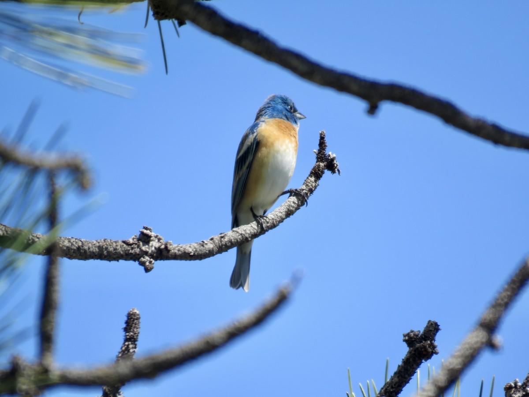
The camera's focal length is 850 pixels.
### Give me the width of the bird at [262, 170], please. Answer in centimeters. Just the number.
3.7

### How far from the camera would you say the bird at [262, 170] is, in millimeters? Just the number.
550

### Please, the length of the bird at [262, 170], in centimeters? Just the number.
13.2

